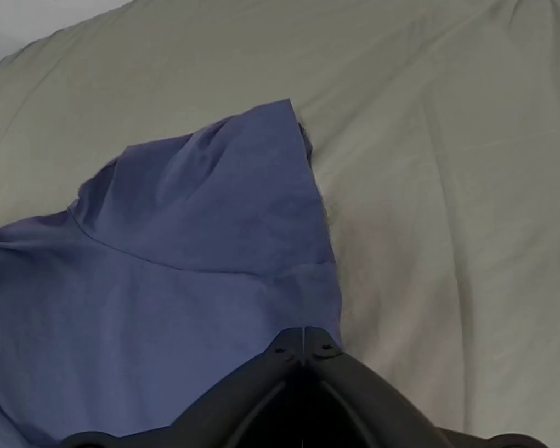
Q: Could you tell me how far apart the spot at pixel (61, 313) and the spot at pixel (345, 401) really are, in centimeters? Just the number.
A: 22.3
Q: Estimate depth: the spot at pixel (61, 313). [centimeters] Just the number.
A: 19.6
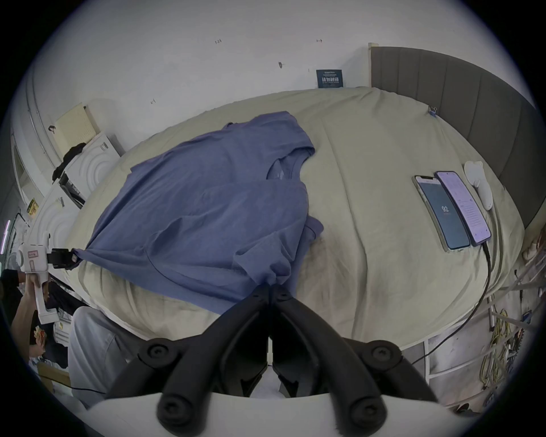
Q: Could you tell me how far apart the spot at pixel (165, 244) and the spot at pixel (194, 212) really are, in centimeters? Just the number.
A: 7.0
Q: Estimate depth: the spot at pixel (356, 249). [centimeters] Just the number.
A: 16.4
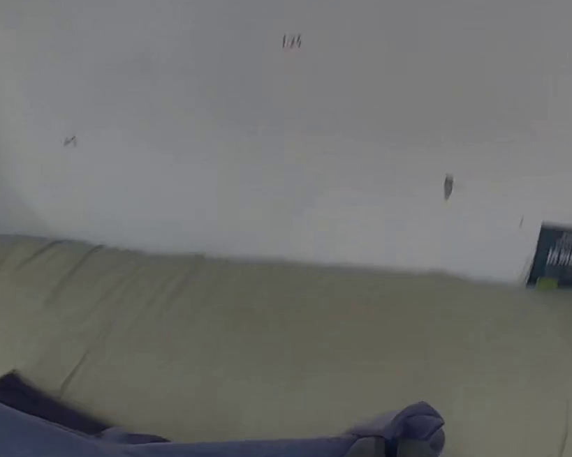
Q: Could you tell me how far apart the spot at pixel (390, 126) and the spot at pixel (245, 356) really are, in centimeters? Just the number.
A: 49.4
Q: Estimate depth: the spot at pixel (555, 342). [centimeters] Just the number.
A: 55.4
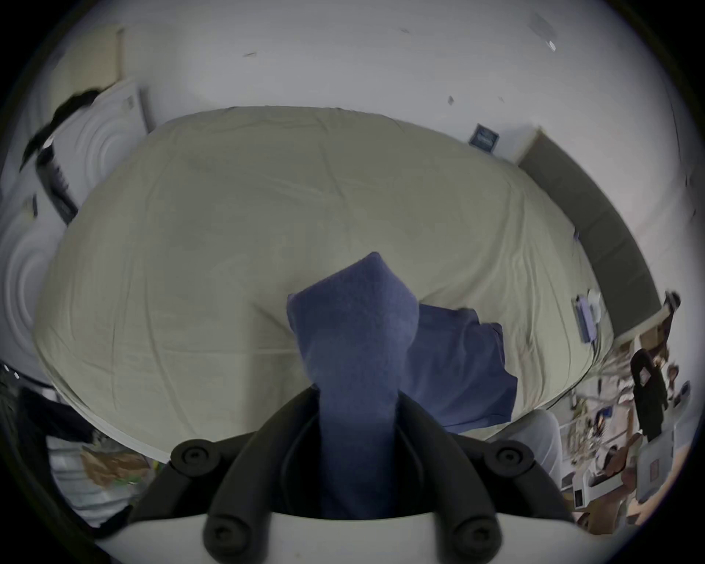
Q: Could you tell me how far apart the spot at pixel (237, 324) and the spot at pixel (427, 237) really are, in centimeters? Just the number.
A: 33.8
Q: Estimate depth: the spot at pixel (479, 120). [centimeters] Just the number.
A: 78.9
